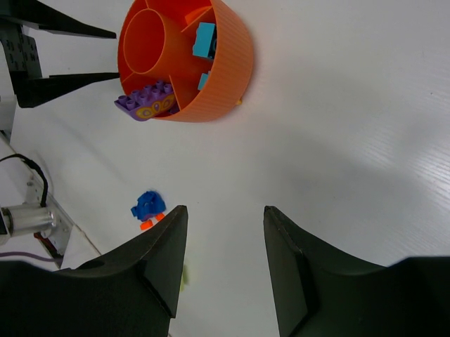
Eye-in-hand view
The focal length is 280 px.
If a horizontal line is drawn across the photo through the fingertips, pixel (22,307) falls below it.
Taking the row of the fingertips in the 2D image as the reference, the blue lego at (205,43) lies above it.
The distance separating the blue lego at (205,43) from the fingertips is 0.19 meters.
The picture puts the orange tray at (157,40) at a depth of 0.30 meters.
